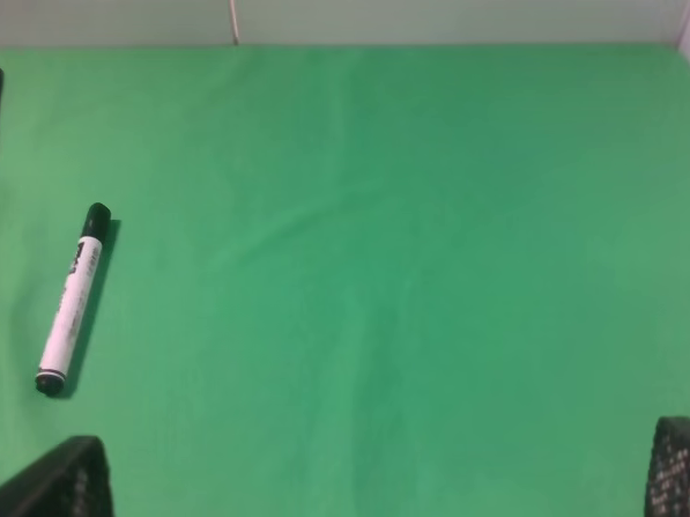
Report fingertip-to-pen range. A rough figure will do.
I estimate 36 centimetres.
